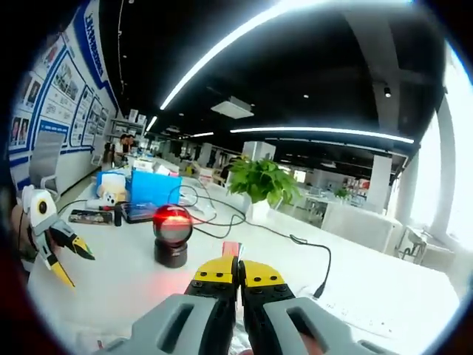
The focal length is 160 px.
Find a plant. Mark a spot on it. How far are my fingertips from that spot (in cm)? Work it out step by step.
Where the fingertips would meet: pixel (259, 246), depth ~ 12.8 cm
Plant: pixel (260, 177), depth ~ 71.0 cm
Ahead = object depth - fingertip depth = 71.0 - 12.8 = 58.2 cm
Right of the fingertips ~ 5.4 cm
Down from the fingertips ~ -7.6 cm
Distance = sqrt(ahead**2 + right**2 + down**2) = sqrt(58.2**2 + 5.4**2 + (-7.6)**2) = 58.9 cm
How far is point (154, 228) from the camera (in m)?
0.274
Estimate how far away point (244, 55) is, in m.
1.946
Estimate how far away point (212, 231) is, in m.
0.530
